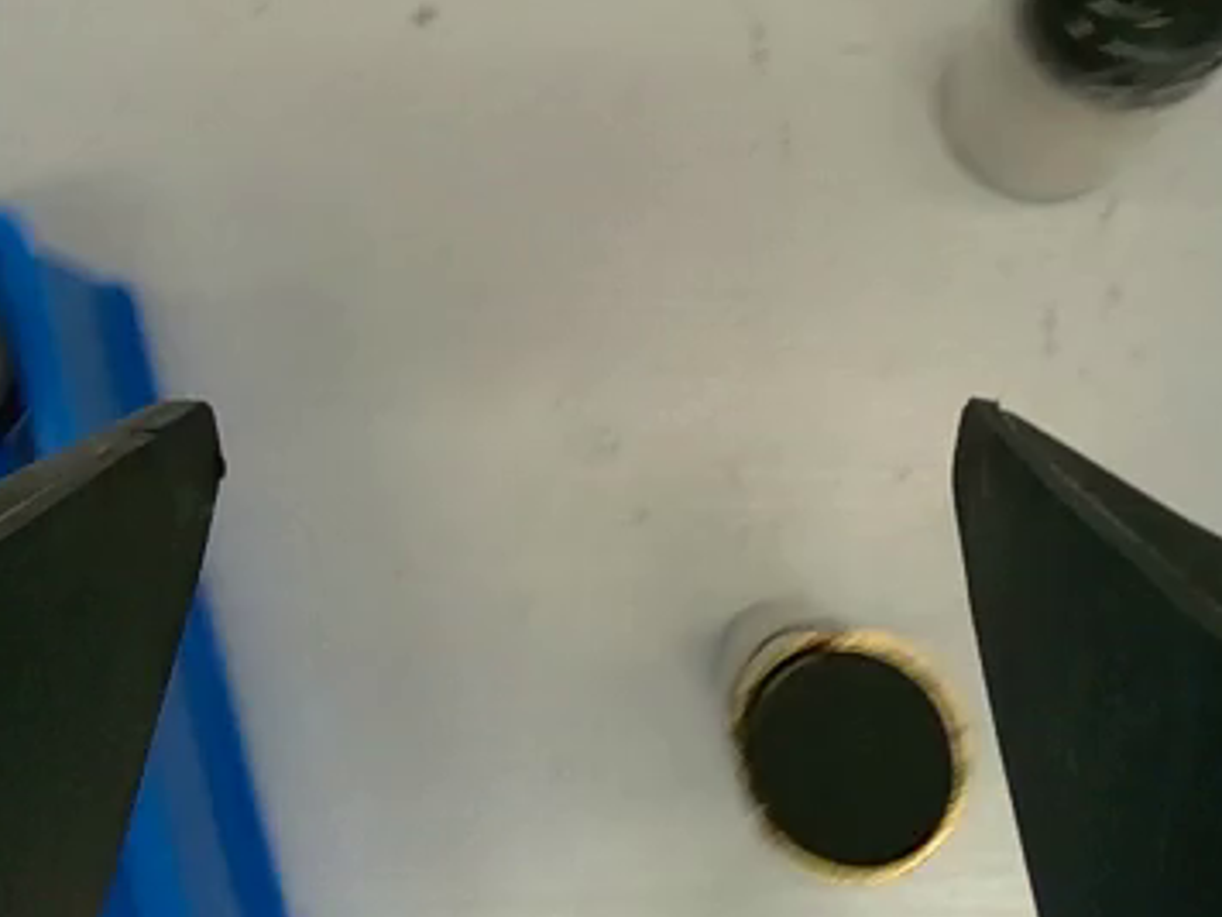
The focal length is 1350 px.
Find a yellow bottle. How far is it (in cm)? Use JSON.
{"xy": [846, 750], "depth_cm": 24.4}
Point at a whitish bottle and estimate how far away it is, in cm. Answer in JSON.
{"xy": [1103, 46], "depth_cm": 33.7}
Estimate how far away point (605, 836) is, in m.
0.40
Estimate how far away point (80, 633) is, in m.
0.12
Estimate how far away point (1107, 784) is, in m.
0.10
